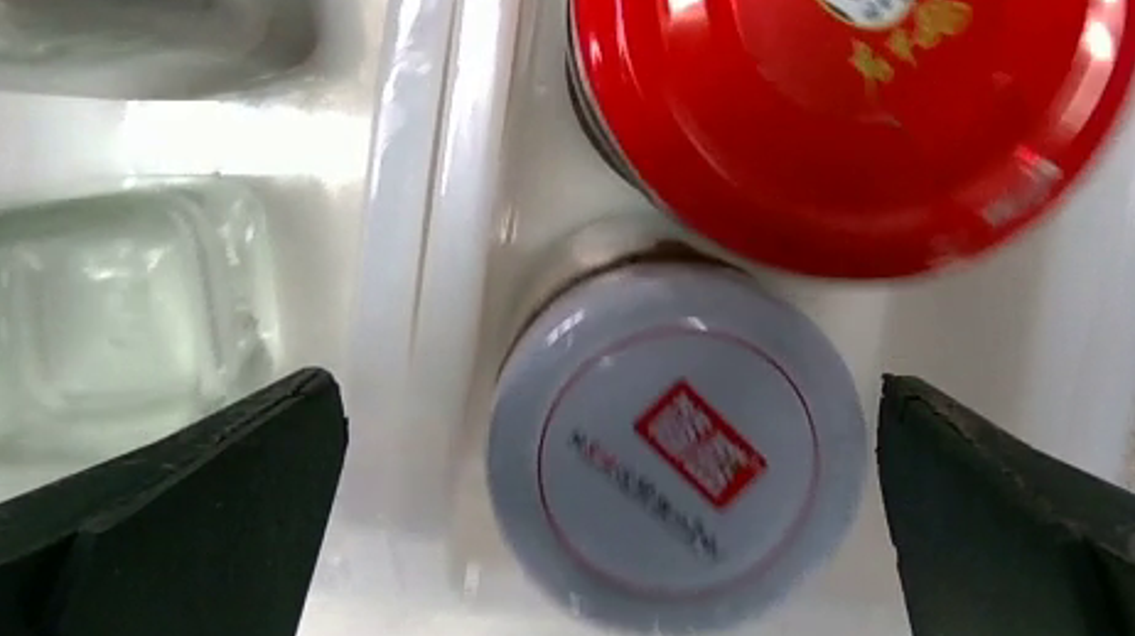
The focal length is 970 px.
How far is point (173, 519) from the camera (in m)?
0.10
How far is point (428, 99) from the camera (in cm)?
16.0
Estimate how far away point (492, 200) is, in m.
0.16
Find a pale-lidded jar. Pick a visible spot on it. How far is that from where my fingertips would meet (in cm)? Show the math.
Where the fingertips would meet: at (605, 395), depth ≈ 14.9 cm
Pale-lidded jar: at (669, 453), depth ≈ 15.0 cm
Ahead = object depth − fingertip depth = 15.0 − 14.9 = 0.1 cm
Right of the fingertips ≈ 1.0 cm
Down from the fingertips ≈ 0.9 cm
Distance = √(ahead² + right² + down²) = √(0.1² + 1.0² + 0.9²) = 1.3 cm
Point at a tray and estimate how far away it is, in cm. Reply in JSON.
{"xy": [423, 60], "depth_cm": 15.9}
